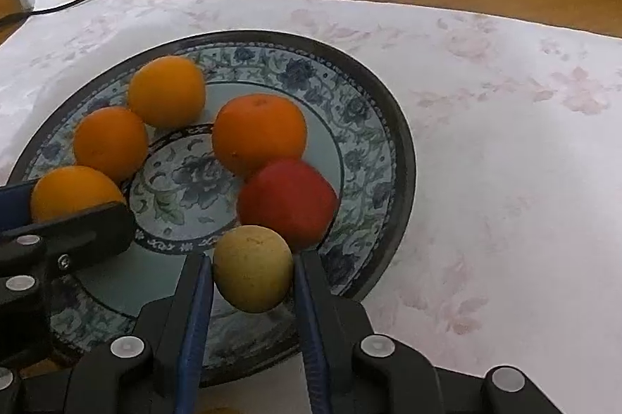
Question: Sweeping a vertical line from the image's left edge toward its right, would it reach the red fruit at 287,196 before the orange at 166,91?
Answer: no

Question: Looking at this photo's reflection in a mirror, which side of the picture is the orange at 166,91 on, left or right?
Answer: right

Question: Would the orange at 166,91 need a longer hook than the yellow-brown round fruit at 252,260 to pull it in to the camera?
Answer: yes

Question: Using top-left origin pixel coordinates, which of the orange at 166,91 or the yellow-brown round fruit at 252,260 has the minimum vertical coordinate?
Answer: the orange

